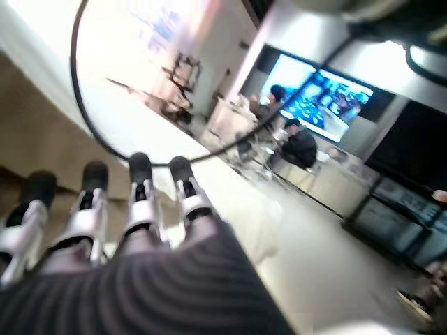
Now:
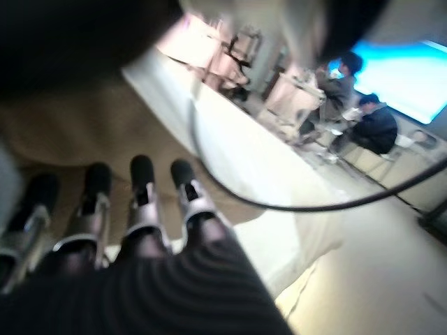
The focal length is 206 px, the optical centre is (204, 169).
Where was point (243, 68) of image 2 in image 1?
[185, 92]
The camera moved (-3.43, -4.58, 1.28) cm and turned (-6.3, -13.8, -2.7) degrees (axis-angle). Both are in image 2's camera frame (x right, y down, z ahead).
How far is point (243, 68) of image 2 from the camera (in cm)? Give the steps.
In image 1: (185, 92)
Lens distortion: small
Corrected for the turn = (185, 92) rotated by (6.3, 13.8, 2.7) degrees = (240, 64)
Parallax in y = 64 - 68 = -4 px, too small to triangulate
Depth ≈ 298.7 cm
